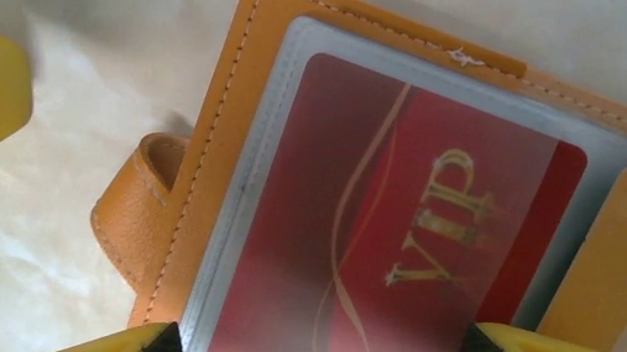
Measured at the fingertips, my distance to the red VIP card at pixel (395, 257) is 0.9 inches.
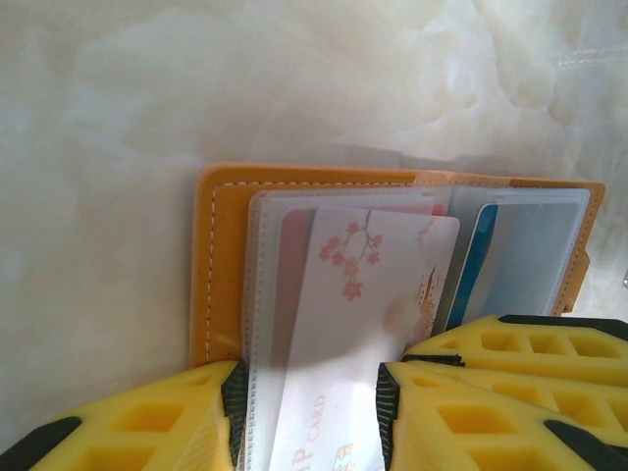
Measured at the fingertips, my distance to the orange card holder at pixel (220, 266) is 1.4 inches.
